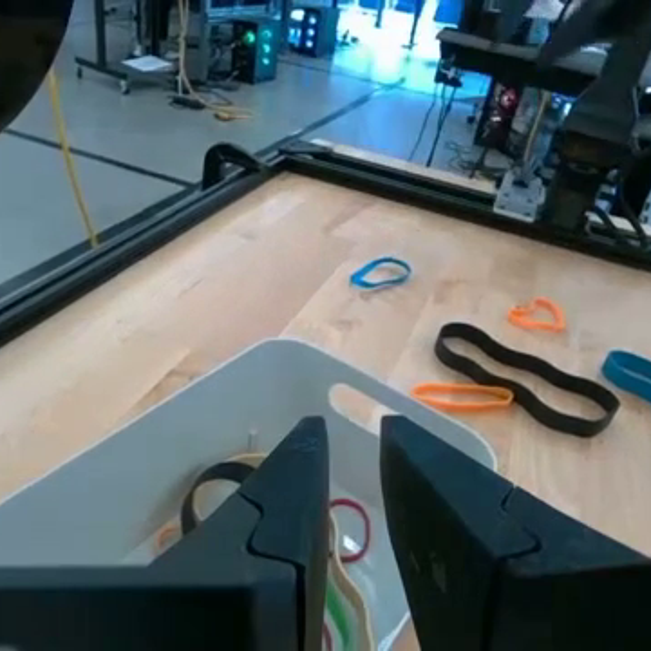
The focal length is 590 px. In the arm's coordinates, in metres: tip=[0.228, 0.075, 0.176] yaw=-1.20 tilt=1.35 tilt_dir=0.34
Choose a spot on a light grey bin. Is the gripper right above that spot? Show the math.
Light grey bin: pixel (84, 518)
Where the gripper would land: below the image
Offset right in the image ≈ -0.083 m
Offset up in the image ≈ 0.086 m
Image right, in the arm's axes = (cos(yaw), sin(yaw)) = (cos(-1.20), sin(-1.20)) = (0.362, -0.932)
Image up, in the arm's axes = (-sin(yaw), cos(yaw)) = (0.932, 0.362)
Move = offset right · image right + offset up · image up = -0.083 · (0.362, -0.932) + 0.086 · (0.932, 0.362) = (0.050, 0.108) m
Target = tip + move = (0.228, 0.075) + (0.050, 0.108) = (0.278, 0.183) m
Length of the move = √(0.050² + 0.108²) = 0.119 m
Lined up (within 0.02 m)? 0.119 ≥ 0.02, so no
